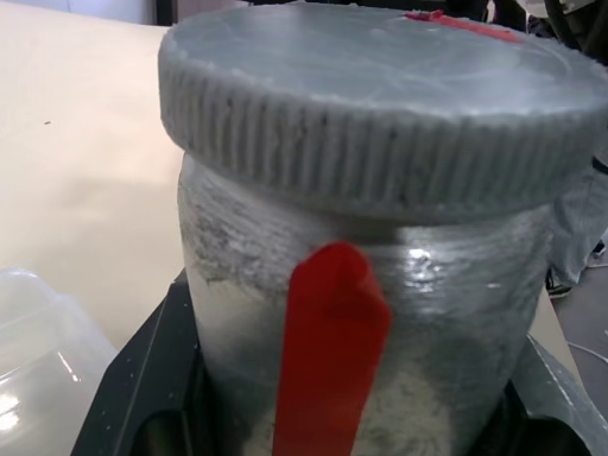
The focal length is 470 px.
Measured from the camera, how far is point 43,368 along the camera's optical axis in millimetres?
199

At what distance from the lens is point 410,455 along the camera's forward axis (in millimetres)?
59

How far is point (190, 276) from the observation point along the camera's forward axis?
6.1 centimetres

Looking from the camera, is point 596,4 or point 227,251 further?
point 596,4

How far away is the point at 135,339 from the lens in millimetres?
67

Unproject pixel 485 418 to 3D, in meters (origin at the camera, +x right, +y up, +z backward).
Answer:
(0.024, -0.026, -0.062)

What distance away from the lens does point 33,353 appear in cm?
20.4

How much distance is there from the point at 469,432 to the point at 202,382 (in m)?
0.036

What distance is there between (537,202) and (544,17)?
0.257 metres

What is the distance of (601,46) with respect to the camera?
0.792 feet

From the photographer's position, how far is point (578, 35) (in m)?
0.247

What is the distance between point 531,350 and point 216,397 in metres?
0.046

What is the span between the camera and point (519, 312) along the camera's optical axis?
0.059 meters

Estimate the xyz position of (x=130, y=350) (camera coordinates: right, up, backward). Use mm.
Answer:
(-25, -17, -65)
